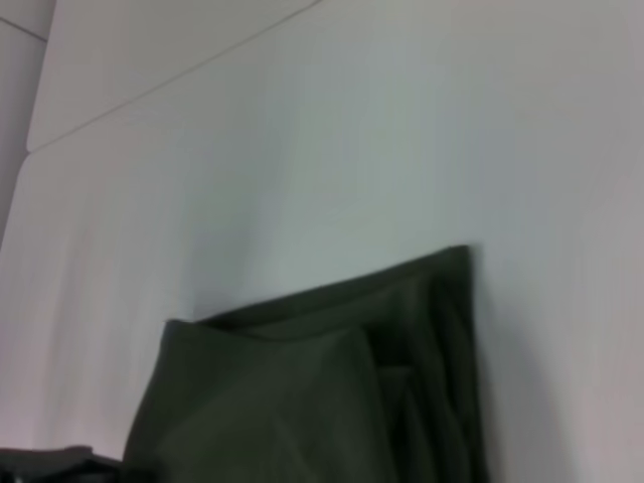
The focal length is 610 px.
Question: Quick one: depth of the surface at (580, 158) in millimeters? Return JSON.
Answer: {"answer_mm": 315}

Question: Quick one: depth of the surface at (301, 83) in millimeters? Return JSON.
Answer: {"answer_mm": 494}

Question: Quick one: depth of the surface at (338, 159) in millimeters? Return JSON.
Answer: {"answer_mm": 439}

